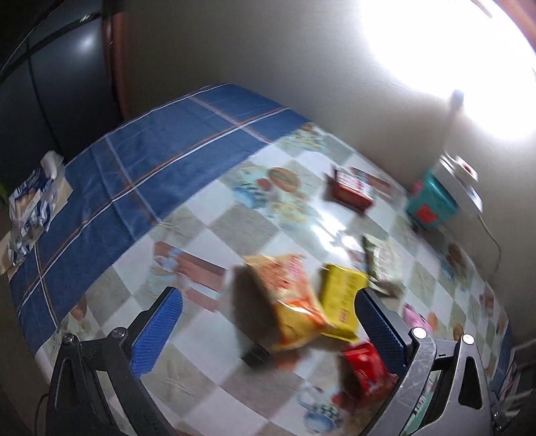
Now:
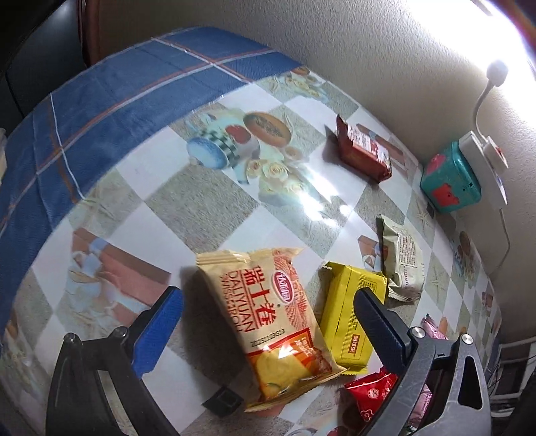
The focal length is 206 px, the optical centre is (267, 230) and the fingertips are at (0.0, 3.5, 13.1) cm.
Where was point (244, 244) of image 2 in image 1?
[271, 252]
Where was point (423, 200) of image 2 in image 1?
[408, 221]
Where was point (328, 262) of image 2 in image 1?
[325, 264]
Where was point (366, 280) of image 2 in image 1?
[351, 274]
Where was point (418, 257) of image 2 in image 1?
[396, 261]
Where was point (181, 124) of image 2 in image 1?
[226, 177]
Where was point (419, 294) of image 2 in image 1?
[400, 289]
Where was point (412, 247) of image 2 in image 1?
[390, 254]
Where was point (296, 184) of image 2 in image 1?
[303, 217]
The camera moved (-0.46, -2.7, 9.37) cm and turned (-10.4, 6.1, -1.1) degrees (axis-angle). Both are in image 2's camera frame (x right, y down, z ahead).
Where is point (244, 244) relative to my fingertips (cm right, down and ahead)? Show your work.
In image 1: (271, 252)
Lens distortion: small
Corrected for the turn = (271, 252) rotated by (10.4, -6.1, 1.1) degrees = (249, 214)
Shift in y = 214 - 244 = -30 px
Pixels from centre = 214 - 230 = -16 px
Depth = (focal length · move down - pixels from centre · move ahead) / shift = (206 · (-2.7) - (-16) · 9.37) / (-30) = (-556.2 - (-149.92)) / (-30) = -406.28 / (-30) = 13.5 cm
Right of the camera = (x - centre x) · depth / focal length = (244 - 267) · 13.5 / 206 = -1.5 cm
Down from the camera = (y - centre y) · depth / focal length = (244 - 230) · 13.5 / 206 = 0.9 cm
From the fingertips = (right, down, depth) - fingertips = (-1.5, 0.9, 13.5) - (0.0, 3.5, 13.1) = (-1.5, -2.6, 0.4) cm
Between the fingers? no
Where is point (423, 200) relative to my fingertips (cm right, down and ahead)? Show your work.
In image 1: (408, 221)
Lens distortion: too large to triangulate
Depth ≈ 23.2 cm
Right of the camera ≈ 22.7 cm
Down from the camera ≈ -4.3 cm
From the fingertips = (right, down, depth) - fingertips = (22.7, -4.3, 23.2) - (0.0, 3.5, 13.1) = (22.7, -7.8, 10.1) cm
Between the fingers? no
